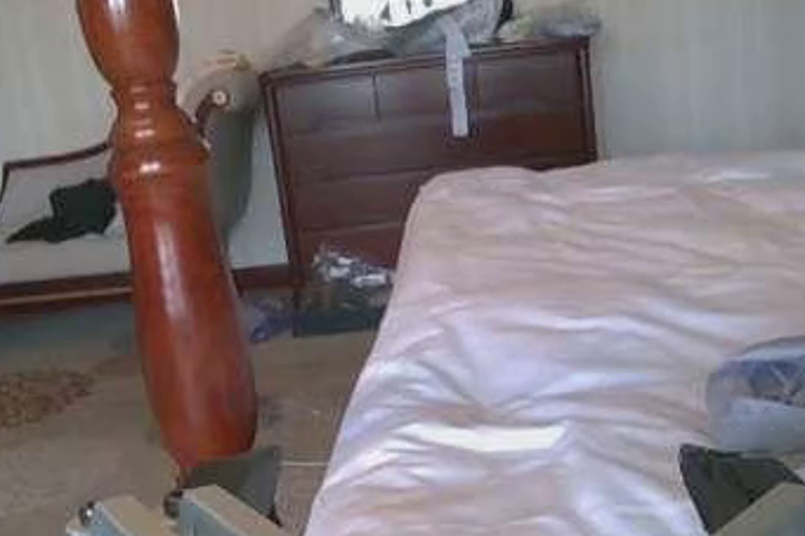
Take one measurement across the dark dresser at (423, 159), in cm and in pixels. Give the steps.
True size ≈ 115.3 cm
Edges: (278, 177), (594, 139)
Size in the image = √((594 - 278)² + (177 - 139)²) = 318 px
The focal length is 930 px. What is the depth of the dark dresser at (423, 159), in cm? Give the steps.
Distance = focal length × true size / size in the image = 930 × 115.3 / 318 = 337.2 cm
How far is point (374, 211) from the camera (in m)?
3.414
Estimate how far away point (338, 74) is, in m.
3.310
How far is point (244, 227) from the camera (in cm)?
394.4
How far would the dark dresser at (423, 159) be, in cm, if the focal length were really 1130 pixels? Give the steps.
Distance = focal length × true size / size in the image = 1130 × 115.3 / 318 = 409.7 cm
